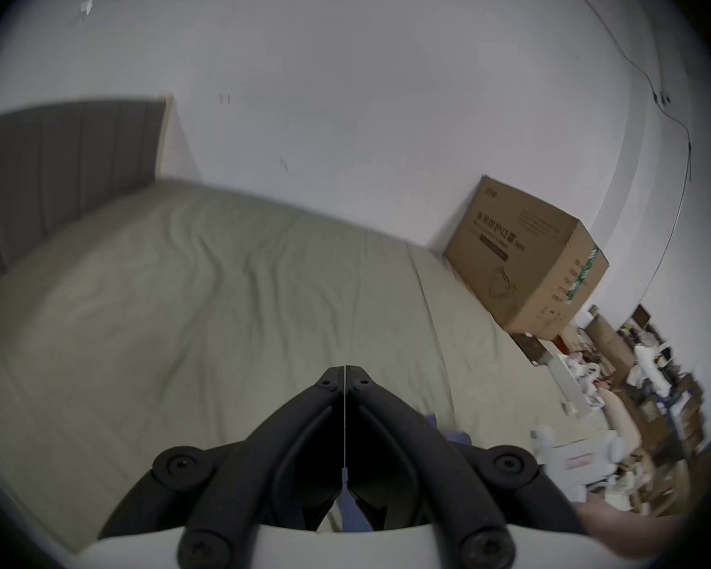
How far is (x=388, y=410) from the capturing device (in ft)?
0.245

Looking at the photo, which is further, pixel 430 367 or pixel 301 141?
pixel 301 141

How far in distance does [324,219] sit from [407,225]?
428 millimetres

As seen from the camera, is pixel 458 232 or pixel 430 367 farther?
pixel 458 232

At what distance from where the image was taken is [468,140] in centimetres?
92.4

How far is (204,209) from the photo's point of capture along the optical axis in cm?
65.0

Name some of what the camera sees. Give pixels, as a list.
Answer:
- grey padded headboard [51,178]

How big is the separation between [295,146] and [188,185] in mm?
481

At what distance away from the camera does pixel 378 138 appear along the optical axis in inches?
34.62

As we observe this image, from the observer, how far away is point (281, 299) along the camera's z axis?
1.537 ft

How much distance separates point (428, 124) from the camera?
0.863m

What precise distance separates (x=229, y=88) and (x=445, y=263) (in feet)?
4.156

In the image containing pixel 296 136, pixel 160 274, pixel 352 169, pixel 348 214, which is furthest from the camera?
pixel 348 214

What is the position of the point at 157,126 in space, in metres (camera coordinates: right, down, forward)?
(-0.794, -0.625, 0.581)

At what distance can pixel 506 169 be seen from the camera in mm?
1030

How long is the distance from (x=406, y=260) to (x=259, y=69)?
3.259ft

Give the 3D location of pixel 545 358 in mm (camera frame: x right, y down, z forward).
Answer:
(769, 309, 737)

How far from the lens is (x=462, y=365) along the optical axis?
0.519 meters
